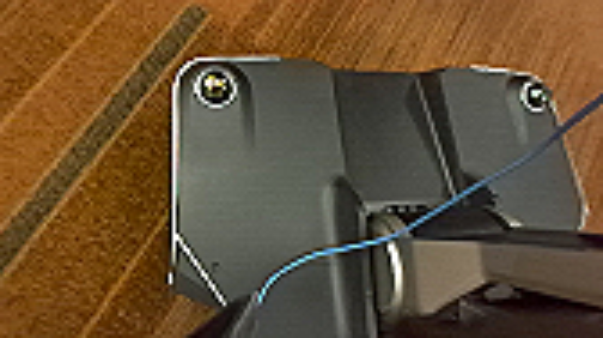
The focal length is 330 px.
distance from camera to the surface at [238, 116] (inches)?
17.5 in

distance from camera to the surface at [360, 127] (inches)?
20.4 in

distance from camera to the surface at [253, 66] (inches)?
18.1 in

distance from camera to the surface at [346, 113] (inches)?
20.5 in

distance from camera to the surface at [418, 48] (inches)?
34.6 in

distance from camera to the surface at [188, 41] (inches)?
29.1 in

